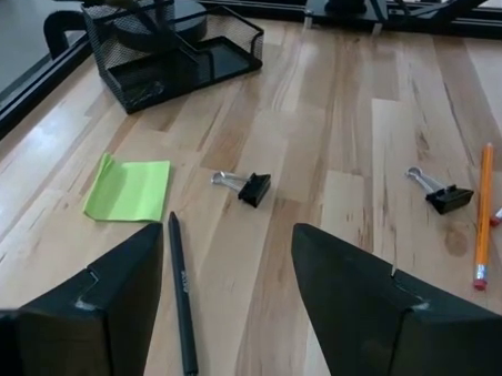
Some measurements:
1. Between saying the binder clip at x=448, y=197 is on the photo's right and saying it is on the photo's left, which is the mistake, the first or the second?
The second.
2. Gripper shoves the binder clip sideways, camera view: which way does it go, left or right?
Right.
